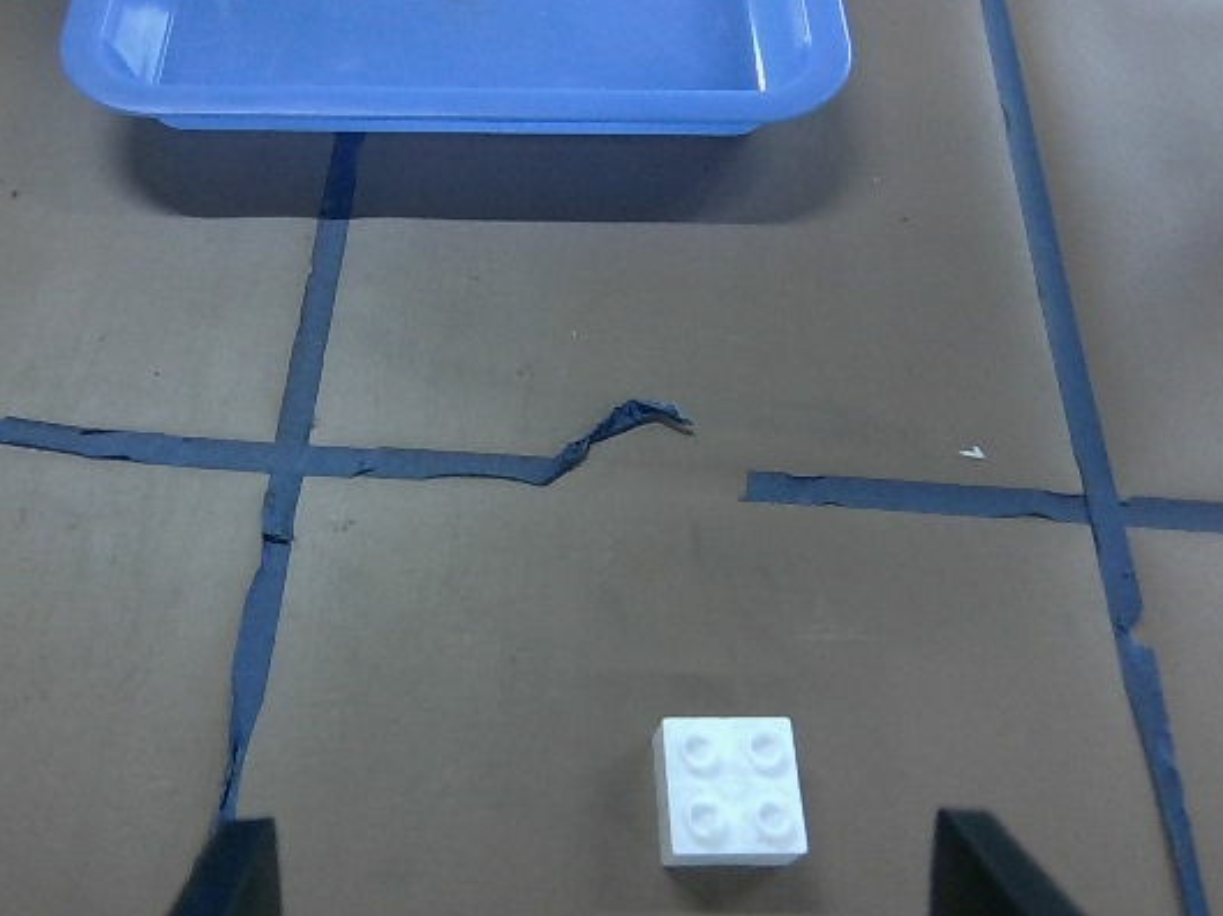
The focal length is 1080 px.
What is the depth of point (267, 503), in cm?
30.8
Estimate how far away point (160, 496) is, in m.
0.308
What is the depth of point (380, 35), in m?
0.398
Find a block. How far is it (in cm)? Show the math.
Pixel: (729, 792)
Edge pixels: (730, 718), (730, 863)
Size in the image = 863 - 718 = 145 px
Actual size ≈ 3.3 cm
Distance = focal length × actual size / size in the image = 1080 × 3.3 / 145 = 24.6 cm
